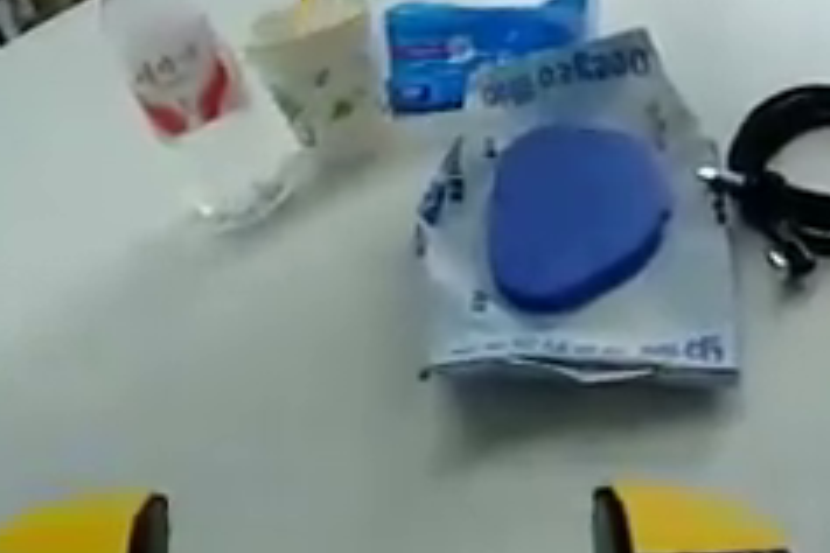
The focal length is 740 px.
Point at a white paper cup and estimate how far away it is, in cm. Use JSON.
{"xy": [313, 54], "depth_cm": 36.3}
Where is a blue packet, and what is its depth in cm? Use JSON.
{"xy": [439, 40], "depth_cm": 44.8}
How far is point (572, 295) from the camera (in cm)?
26.2
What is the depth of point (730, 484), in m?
0.188
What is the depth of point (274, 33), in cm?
40.2
